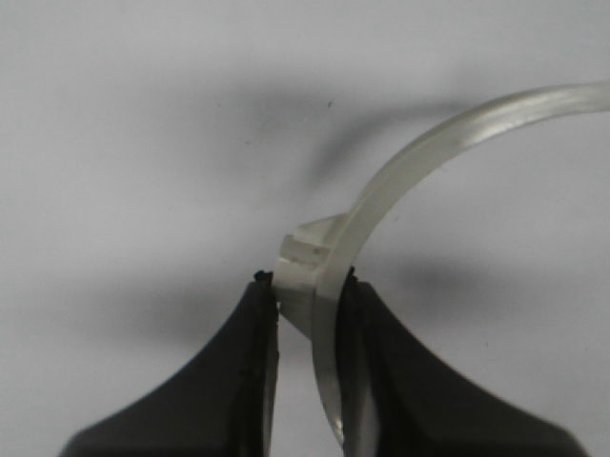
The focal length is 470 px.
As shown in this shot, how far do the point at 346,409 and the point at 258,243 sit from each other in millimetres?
80

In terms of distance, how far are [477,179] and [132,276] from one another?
14.0 centimetres

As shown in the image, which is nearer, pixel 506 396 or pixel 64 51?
pixel 64 51

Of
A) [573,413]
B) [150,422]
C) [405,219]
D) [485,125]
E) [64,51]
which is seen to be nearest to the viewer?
[150,422]

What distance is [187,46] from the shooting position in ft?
0.548

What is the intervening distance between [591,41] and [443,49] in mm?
62

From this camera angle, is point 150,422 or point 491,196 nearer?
point 150,422

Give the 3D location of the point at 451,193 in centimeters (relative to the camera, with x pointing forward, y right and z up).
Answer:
(18.9, 5.9, 0.6)

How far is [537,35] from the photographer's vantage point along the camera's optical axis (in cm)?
18.3

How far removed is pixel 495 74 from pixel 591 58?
0.042 metres

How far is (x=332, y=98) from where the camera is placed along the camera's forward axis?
0.176 metres

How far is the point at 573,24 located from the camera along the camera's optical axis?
185 millimetres

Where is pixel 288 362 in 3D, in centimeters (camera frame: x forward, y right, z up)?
(19.0, -0.7, -6.3)

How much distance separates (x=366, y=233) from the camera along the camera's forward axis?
0.391 feet

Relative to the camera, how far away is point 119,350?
17.9cm

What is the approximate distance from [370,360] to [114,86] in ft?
0.433

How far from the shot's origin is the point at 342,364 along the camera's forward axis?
0.395 ft

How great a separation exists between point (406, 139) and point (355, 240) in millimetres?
77

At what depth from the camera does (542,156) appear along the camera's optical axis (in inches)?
7.59

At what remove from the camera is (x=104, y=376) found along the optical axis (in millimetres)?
180

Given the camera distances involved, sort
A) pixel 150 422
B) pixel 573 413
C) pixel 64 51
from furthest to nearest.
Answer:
pixel 573 413 → pixel 64 51 → pixel 150 422

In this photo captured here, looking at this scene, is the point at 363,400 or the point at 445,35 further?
the point at 445,35

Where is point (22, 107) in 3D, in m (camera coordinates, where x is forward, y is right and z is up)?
(0.162, -0.097, 0.034)
